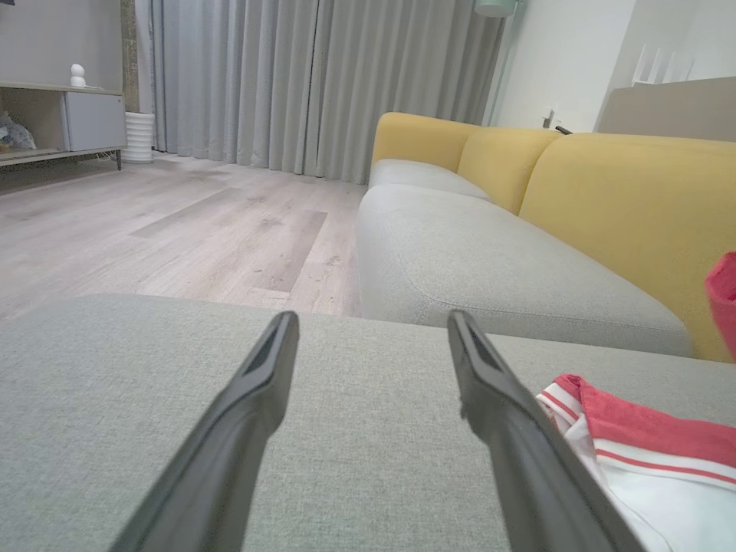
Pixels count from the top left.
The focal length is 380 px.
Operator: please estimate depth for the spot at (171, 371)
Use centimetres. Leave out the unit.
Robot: 28
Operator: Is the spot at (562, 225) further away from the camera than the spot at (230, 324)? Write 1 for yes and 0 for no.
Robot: 1
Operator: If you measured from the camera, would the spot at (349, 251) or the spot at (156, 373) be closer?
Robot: spot at (156, 373)
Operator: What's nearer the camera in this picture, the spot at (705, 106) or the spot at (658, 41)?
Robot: spot at (705, 106)
